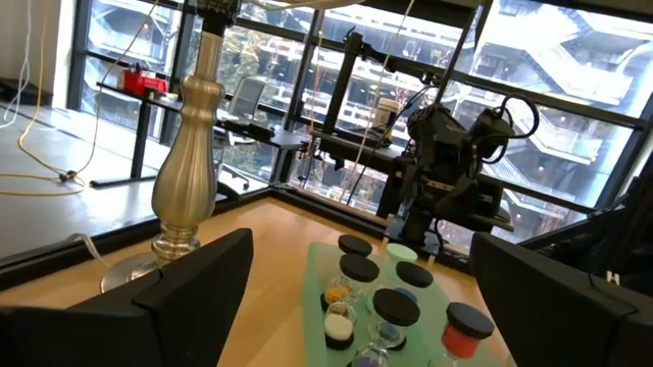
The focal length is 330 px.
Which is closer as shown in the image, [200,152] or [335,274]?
[200,152]

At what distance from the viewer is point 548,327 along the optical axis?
73 millimetres

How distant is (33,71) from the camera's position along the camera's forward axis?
3813mm

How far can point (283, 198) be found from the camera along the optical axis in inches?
32.83

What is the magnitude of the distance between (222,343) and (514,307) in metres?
0.08

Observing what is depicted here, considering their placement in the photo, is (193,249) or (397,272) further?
(397,272)

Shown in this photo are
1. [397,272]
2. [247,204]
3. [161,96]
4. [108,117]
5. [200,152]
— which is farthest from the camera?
[108,117]

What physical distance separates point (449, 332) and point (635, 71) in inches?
139.54

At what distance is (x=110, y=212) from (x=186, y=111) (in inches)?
93.34

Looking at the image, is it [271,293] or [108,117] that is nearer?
[271,293]

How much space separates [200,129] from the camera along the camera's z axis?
317 millimetres

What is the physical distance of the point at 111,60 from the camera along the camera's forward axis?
13.103 feet

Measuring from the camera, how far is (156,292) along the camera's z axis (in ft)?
0.21

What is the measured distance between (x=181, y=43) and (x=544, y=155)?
4024 millimetres

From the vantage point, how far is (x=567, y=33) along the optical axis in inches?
109.61

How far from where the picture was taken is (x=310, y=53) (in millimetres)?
3435

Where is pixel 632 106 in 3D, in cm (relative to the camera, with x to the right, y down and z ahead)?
(253.9, -67.6, 274.4)

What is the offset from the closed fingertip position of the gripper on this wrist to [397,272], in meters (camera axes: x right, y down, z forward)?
(0.071, 0.084, 0.286)

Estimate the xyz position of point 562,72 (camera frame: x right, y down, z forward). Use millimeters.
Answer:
(2028, -993, 2842)

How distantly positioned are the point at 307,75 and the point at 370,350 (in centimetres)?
344.3

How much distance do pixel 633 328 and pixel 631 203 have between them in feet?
2.48

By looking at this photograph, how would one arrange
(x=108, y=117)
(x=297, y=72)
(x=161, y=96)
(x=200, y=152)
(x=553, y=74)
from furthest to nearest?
(x=108, y=117) → (x=297, y=72) → (x=553, y=74) → (x=161, y=96) → (x=200, y=152)

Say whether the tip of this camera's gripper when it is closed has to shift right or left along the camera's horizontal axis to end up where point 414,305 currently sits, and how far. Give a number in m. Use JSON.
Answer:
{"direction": "right", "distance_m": 0.073}

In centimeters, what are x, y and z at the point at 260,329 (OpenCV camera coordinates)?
(-7.8, 16.2, 37.2)

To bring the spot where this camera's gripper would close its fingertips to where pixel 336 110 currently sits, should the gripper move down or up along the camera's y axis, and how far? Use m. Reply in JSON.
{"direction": "up", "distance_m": 0.324}

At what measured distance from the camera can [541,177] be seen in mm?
3055

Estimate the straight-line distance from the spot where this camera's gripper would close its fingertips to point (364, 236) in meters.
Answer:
0.66
